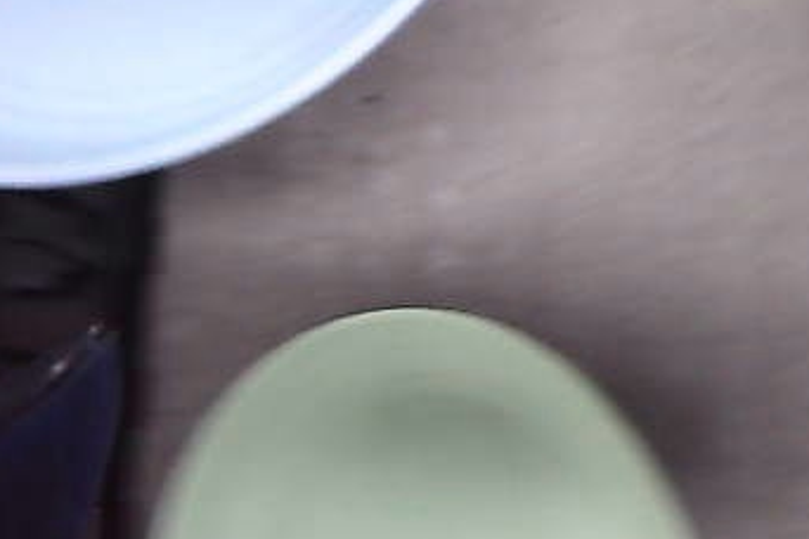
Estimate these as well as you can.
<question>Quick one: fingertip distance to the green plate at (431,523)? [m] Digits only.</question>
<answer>0.256</answer>
